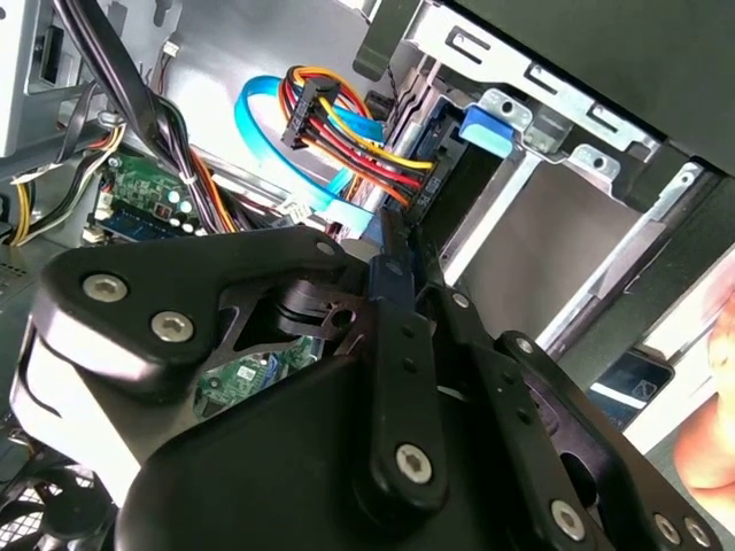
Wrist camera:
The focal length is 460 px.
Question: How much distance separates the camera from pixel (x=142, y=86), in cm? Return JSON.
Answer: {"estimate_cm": 17.9}

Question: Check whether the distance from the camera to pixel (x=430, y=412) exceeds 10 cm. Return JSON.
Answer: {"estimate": false}

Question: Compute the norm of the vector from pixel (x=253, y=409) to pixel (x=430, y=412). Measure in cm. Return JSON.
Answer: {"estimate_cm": 2.9}

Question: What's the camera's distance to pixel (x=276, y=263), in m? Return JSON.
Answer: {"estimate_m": 0.098}

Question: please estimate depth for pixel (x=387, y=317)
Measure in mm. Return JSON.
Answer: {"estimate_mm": 94}

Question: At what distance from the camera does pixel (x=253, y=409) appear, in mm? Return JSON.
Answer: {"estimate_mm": 71}

